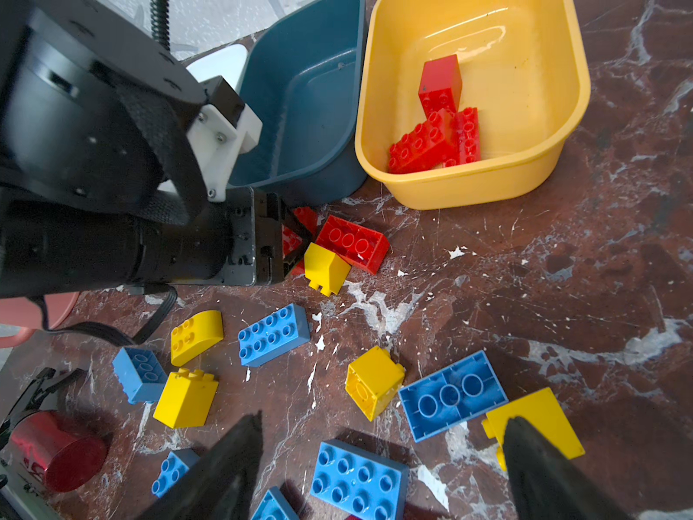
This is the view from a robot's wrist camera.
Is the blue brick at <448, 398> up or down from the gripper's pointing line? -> The gripper should go down.
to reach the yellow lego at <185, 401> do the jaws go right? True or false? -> False.
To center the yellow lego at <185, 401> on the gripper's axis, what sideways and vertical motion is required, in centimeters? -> Shift 17.3 centimeters left and 13.9 centimeters down.
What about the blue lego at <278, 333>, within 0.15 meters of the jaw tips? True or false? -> False.
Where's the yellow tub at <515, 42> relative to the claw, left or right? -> Right, no doubt.
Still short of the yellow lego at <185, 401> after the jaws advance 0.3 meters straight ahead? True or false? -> False.
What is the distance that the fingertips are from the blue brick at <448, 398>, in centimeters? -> Looks like 11.8 centimeters.
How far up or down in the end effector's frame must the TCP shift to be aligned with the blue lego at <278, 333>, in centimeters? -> Shift 8.5 centimeters down.
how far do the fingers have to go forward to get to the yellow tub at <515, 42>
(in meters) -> 0.293 meters from the fingertips.
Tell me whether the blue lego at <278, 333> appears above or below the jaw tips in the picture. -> The blue lego at <278, 333> appears above the jaw tips in the picture.
